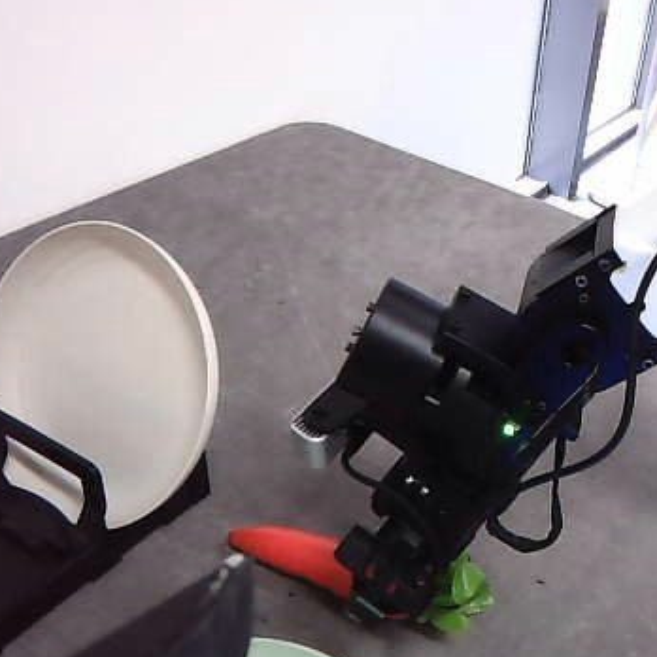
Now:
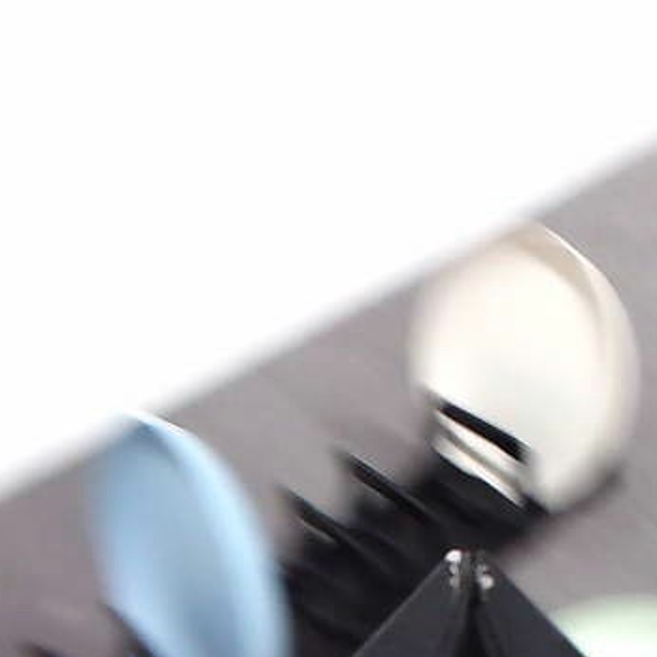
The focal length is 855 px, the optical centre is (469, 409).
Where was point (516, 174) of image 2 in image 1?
[124, 131]
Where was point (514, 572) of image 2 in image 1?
[76, 608]
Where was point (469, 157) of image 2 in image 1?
[62, 105]
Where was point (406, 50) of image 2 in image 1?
out of view
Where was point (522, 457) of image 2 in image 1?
[88, 476]
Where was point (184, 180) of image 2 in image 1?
out of view
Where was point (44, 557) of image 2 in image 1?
out of view
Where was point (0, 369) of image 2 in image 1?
out of view
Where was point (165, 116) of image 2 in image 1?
out of view
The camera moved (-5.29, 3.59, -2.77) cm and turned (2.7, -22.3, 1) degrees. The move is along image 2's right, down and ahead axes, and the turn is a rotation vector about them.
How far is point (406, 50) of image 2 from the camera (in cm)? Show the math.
Same point in image 1: out of view, so can't triangulate
Estimated depth ≈ 91.6 cm
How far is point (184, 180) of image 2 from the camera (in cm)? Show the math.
Same point in image 1: out of view, so can't triangulate
Estimated depth ≈ 80.3 cm
